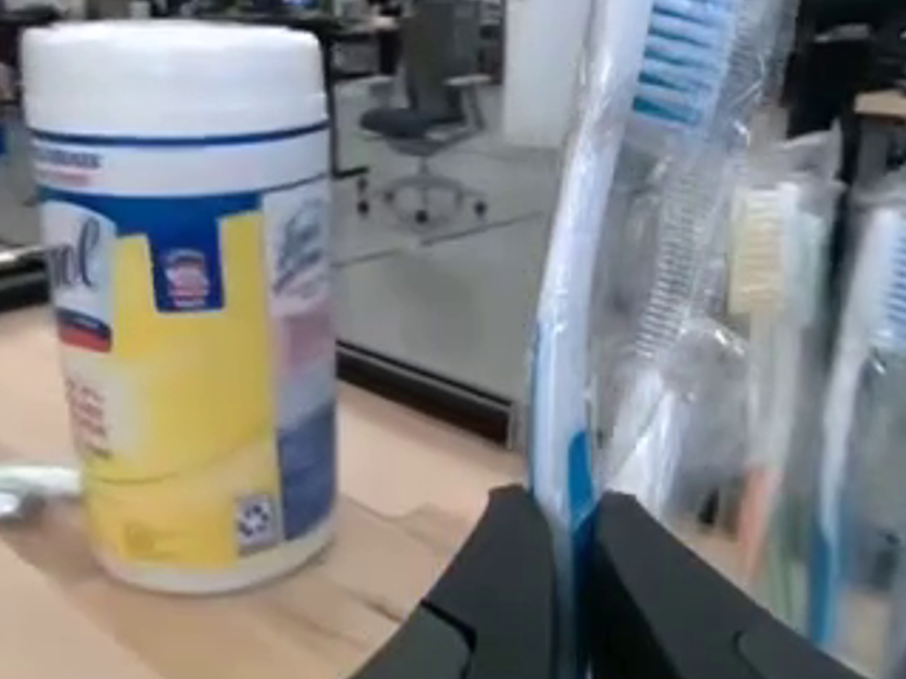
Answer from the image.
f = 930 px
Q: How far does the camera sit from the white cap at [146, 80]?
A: 29.8 centimeters
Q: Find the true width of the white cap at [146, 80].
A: 3.9 centimeters
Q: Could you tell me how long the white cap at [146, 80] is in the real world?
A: 10.1 centimeters
